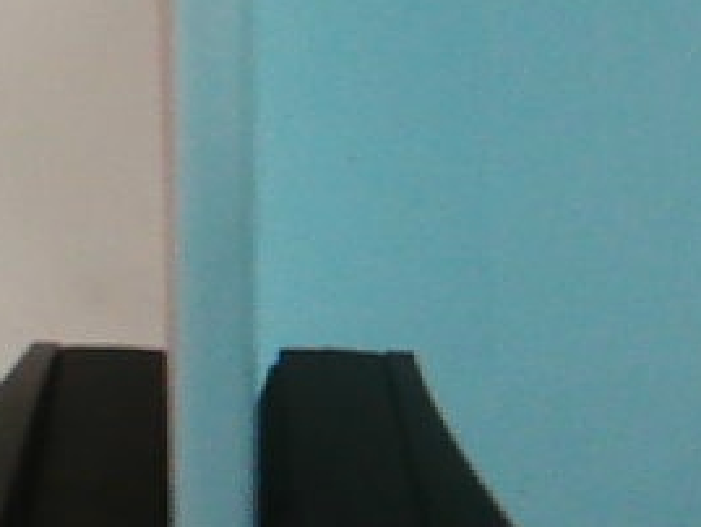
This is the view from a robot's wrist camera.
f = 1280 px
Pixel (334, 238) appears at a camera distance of 0.20m.
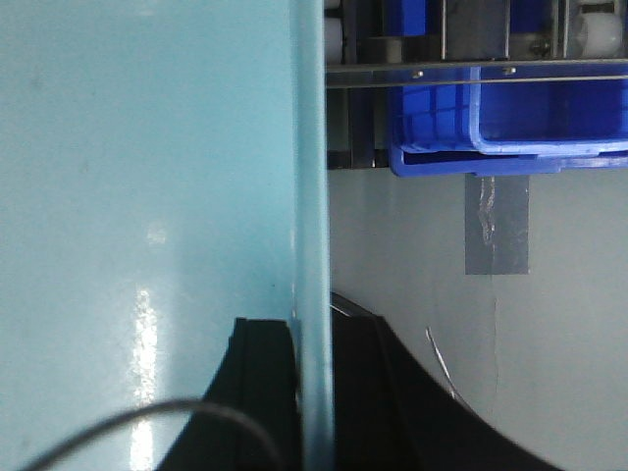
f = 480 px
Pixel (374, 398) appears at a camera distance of 0.08m.
